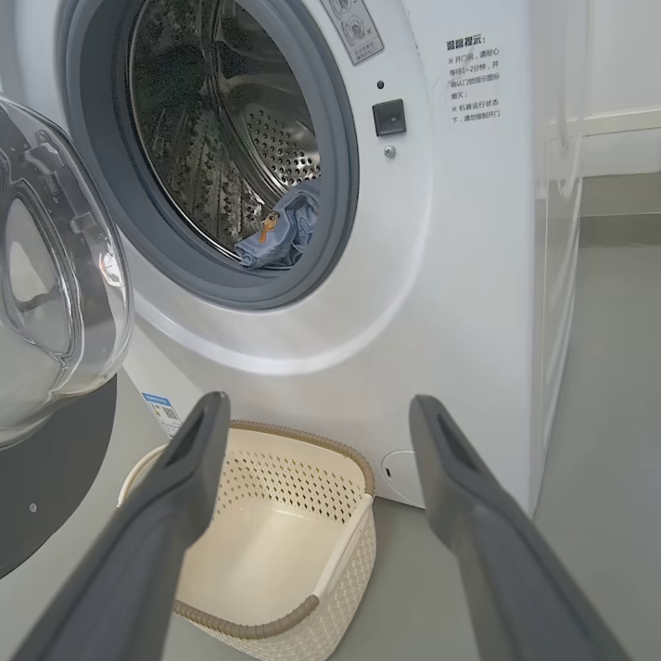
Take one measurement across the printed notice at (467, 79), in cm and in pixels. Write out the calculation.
True size ≈ 2.8 cm
Edges: (447, 80), (499, 78)
Size in the image = √((499 − 447)² + (80 − 78)²) = 52 px
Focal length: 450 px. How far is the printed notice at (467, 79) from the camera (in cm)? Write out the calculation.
Distance = focal length × true size ÷ size in the image = 450 × 2.8 ÷ 52 = 24.2 cm
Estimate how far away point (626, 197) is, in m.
0.90
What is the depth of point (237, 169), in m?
0.63
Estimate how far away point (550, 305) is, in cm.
37.3
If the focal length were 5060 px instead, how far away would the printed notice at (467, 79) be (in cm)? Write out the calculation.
Distance = focal length × true size ÷ size in the image = 5060 × 2.8 ÷ 52 = 272.5 cm
